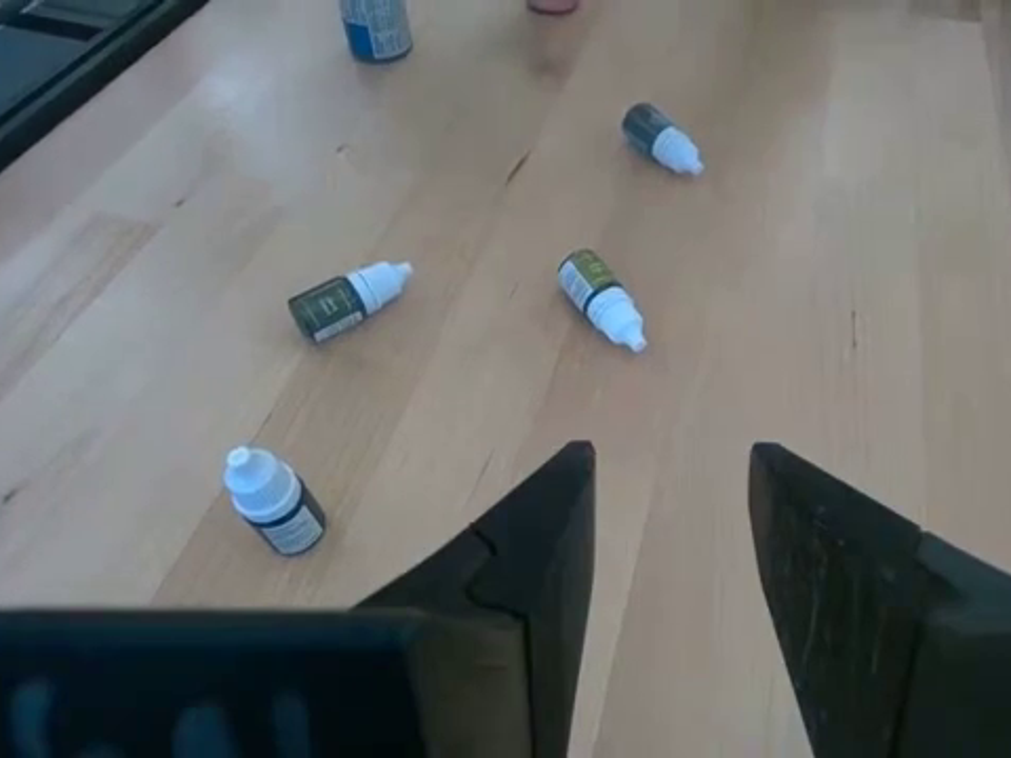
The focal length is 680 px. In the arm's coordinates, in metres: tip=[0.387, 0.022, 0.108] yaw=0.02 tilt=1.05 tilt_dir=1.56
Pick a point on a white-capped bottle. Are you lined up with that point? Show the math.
White-capped bottle: pixel (274, 502)
Going straight down, the gripper lands at: (621, 690)
Gap right in the image ≈ -0.099 m
Gap up in the image ≈ 0.040 m
Image right, in the arm's axes = (cos(yaw), sin(yaw)) = (cos(0.02), sin(0.02)) = (1.000, 0.020)
Image up, in the arm's axes = (-sin(yaw), cos(yaw)) = (-0.020, 1.000)
Move = gap right * image right + gap up * image up = -0.099 * (1.000, 0.020) + 0.040 * (-0.020, 1.000) = (-0.100, 0.038) m
Goal = tip + move = (0.387, 0.022) + (-0.100, 0.038) = (0.287, 0.060) m
Length of the move = sqrt((-0.100)^2 + 0.038^2) = 0.107 m
Lined up (within 0.02 m)? 0.107 >= 0.02, so no
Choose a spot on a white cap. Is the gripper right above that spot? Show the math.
White cap: pixel (378, 281)
Going straight down, the gripper lands at: (621, 690)
Gap right in the image ≈ -0.094 m
Gap up in the image ≈ 0.142 m
Image right, in the arm's axes = (cos(yaw), sin(yaw)) = (cos(0.02), sin(0.02)) = (1.000, 0.020)
Image up, in the arm's axes = (-sin(yaw), cos(yaw)) = (-0.020, 1.000)
Move = gap right * image right + gap up * image up = -0.094 * (1.000, 0.020) + 0.142 * (-0.020, 1.000) = (-0.097, 0.140) m
Goal = tip + move = (0.387, 0.022) + (-0.097, 0.140) = (0.290, 0.162) m
Length of the move = sqrt((-0.097)^2 + 0.140^2) = 0.170 m
Lined up (within 0.02 m)? 0.170 >= 0.02, so no
